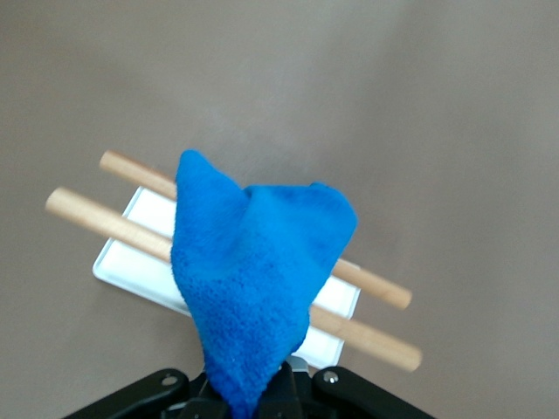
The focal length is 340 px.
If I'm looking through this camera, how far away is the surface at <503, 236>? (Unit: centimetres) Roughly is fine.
40 centimetres
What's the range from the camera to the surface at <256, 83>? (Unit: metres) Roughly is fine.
0.39 metres
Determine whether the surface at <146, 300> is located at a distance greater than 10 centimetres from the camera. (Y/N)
Y
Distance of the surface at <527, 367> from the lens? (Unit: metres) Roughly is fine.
0.37 metres
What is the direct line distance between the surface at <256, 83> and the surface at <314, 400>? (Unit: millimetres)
351 millimetres
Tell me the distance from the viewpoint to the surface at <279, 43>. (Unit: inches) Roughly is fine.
16 inches
